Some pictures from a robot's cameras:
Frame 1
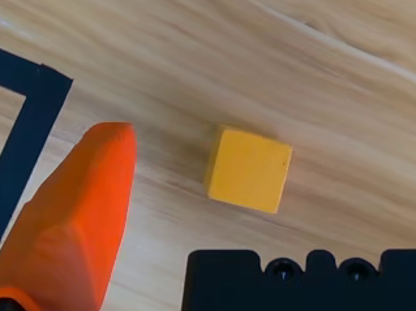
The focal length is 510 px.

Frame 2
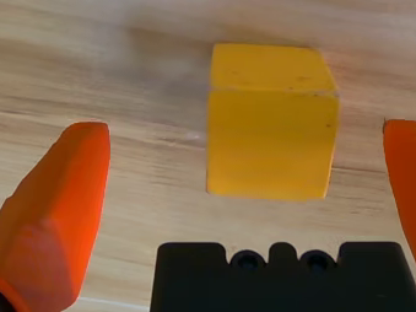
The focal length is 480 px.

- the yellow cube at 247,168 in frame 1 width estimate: 4.2 centimeters
